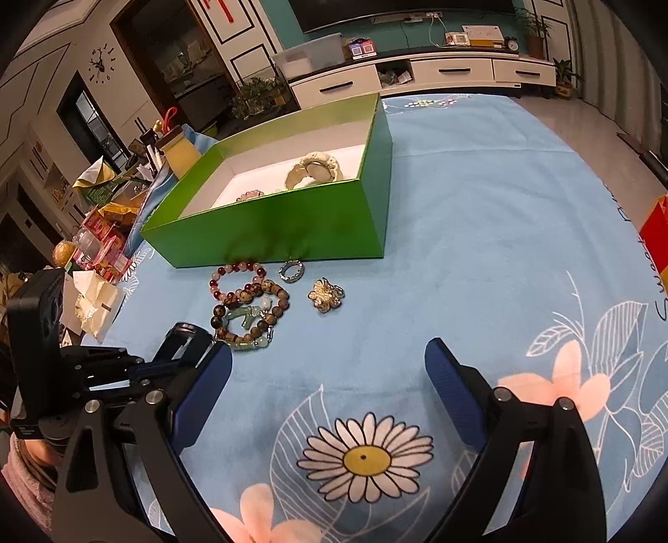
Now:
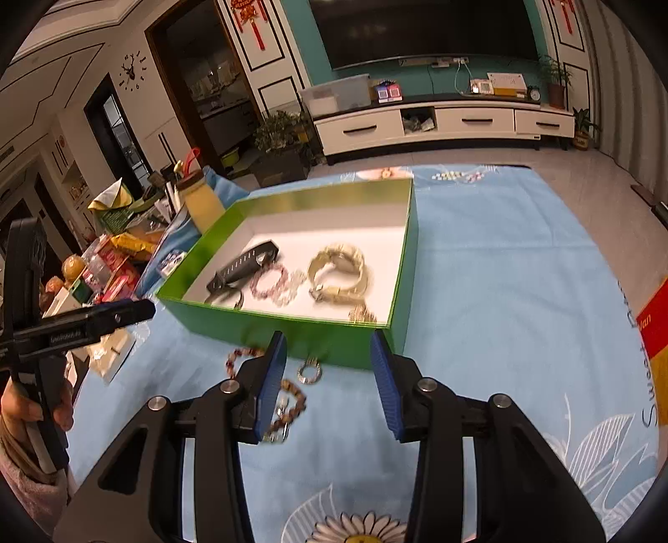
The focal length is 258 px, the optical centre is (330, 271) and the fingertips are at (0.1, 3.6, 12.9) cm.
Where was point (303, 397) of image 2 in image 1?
[286, 295]
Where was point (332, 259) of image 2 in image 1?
[307, 169]
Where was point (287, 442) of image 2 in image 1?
[271, 345]
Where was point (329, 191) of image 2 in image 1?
[300, 116]
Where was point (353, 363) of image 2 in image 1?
[336, 255]
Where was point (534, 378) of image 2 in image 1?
[525, 252]
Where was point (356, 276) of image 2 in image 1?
[332, 180]
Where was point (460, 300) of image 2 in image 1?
[438, 189]
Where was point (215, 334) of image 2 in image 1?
[198, 261]
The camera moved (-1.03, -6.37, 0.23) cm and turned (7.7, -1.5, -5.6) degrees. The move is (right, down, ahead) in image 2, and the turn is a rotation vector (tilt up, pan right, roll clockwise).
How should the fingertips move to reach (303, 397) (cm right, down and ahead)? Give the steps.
Same point in image 1: (286, 295)
Lens distortion: too large to triangulate
Estimated depth ≈ 19.7 cm
Right of the camera ≈ -2.3 cm
Down from the camera ≈ 10.6 cm
From the fingertips = (right, down, depth) − fingertips = (-2.3, 10.6, 19.7) − (0.1, 3.6, 12.9) = (-2.4, 7.0, 6.8) cm
Between the fingers? no
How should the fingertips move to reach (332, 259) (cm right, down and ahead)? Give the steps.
Same point in image 1: (307, 169)
Lens distortion: too large to triangulate
Estimated depth ≈ 28.5 cm
Right of the camera = (x − centre x) × depth ÷ focal length = (332 − 330) × 28.5 ÷ 258 = 0.2 cm
Down from the camera = (y − centre y) × depth ÷ focal length = (259 − 271) × 28.5 ÷ 258 = -1.3 cm
From the fingertips = (right, down, depth) − fingertips = (0.2, -1.3, 28.5) − (0.1, 3.6, 12.9) = (0.1, -4.9, 15.6) cm
Between the fingers? no
